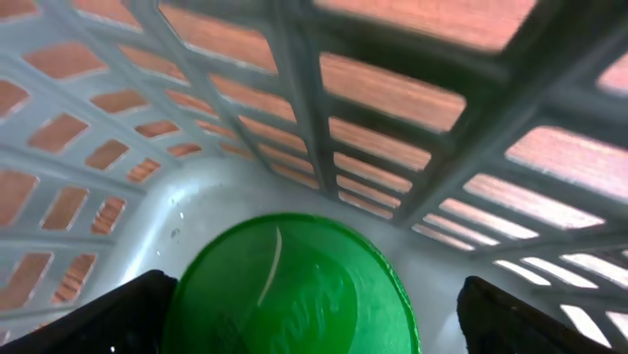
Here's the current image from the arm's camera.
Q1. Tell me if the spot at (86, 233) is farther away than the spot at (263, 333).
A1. yes

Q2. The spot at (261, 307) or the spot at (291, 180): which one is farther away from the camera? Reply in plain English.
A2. My answer is the spot at (291, 180).

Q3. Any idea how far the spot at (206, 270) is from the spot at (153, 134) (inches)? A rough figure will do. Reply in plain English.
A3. About 4 inches apart.

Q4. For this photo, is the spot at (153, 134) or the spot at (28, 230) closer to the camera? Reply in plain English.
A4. Going with the spot at (28, 230).

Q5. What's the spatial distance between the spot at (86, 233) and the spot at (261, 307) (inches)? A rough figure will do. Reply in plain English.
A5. About 5 inches, straight-line.

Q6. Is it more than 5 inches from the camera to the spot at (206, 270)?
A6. no

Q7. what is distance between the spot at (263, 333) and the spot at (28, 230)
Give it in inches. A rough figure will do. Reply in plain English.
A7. The distance is about 5 inches.

